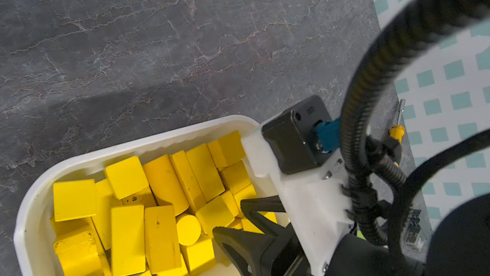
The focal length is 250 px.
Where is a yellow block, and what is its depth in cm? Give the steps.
Location: (73, 194)
Edge pixels: (72, 181), (76, 218)
Size in pixels = sqrt((76 - 72)^2 + (218 - 181)^2) = 37 px
Physical size: about 3.0 cm
Depth = focal length * physical size / size in pixels = 250 * 3.0 / 37 = 20.3 cm
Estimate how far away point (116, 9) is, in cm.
28.5
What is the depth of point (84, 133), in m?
0.258
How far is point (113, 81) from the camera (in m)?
0.276
